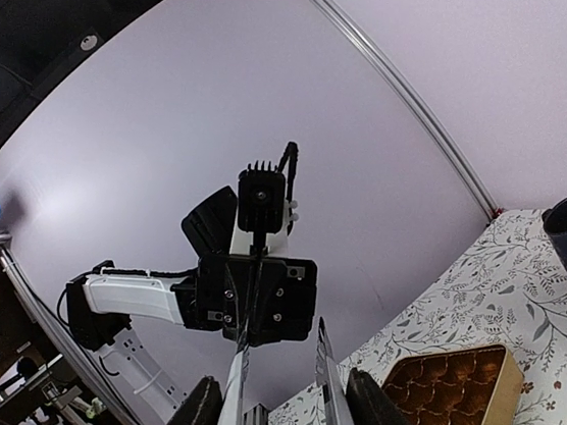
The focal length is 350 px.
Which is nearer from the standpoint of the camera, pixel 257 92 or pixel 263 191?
pixel 263 191

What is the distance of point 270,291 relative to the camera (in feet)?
0.787

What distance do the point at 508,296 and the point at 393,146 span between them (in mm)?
430

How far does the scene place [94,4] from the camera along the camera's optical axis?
2.189 metres

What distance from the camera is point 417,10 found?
0.541 metres

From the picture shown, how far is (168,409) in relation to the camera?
19.00 inches

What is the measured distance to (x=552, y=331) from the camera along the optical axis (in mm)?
327

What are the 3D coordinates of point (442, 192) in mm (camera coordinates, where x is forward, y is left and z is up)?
(771, -378, 48)

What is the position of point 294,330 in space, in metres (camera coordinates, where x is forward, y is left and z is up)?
(0.281, -0.009, -0.099)

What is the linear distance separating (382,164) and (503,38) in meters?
0.397

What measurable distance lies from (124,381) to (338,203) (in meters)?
0.666

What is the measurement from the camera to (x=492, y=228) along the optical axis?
2.206 feet

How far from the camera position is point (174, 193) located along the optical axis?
734mm

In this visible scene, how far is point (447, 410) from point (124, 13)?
3301mm

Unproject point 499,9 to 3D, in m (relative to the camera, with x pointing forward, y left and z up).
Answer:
(0.387, -0.322, 0.301)

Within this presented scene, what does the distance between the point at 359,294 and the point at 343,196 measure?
222mm

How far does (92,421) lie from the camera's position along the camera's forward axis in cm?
111.6

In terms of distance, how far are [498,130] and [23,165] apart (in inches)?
42.86

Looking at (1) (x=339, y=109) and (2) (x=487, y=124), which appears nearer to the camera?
(2) (x=487, y=124)

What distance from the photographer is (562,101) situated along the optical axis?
1.283 feet

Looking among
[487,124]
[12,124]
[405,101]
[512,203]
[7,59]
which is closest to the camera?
[487,124]

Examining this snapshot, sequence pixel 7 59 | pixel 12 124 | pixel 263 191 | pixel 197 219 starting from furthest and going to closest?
pixel 12 124, pixel 7 59, pixel 197 219, pixel 263 191

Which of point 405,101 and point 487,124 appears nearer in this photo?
point 487,124
